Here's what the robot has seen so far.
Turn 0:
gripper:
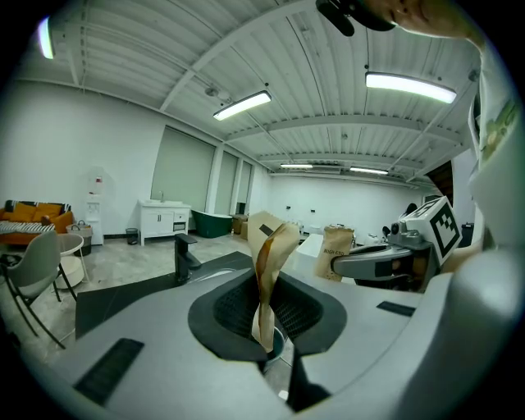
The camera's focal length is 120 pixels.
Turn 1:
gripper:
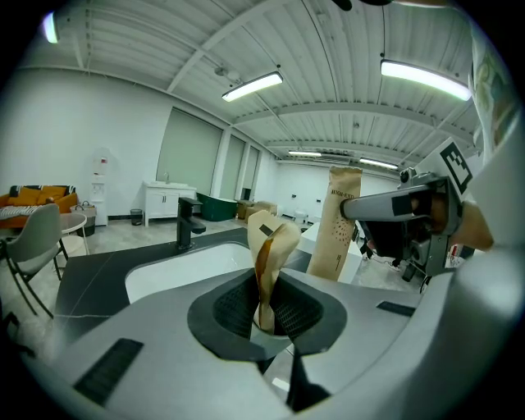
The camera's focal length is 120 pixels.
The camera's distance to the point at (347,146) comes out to 10.6 feet.
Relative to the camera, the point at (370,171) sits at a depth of 12.6 feet.
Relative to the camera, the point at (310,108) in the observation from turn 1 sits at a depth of 6.9 feet.
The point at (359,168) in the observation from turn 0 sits 11.4 feet from the camera.
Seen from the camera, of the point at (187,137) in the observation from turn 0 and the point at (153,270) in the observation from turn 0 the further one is the point at (187,137) in the observation from turn 0.
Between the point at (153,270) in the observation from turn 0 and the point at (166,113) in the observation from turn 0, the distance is 10.4 feet.
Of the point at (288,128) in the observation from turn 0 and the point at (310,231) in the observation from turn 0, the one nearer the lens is the point at (288,128) in the observation from turn 0.
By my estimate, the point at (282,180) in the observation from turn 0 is 19.5 feet from the camera.
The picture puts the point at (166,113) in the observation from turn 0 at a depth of 6.4 feet.
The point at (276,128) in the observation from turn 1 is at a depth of 11.6 feet.
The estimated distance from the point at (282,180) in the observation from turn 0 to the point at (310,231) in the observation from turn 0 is 8.9 feet.
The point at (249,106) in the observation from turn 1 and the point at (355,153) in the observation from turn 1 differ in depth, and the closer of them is the point at (249,106) in the observation from turn 1.
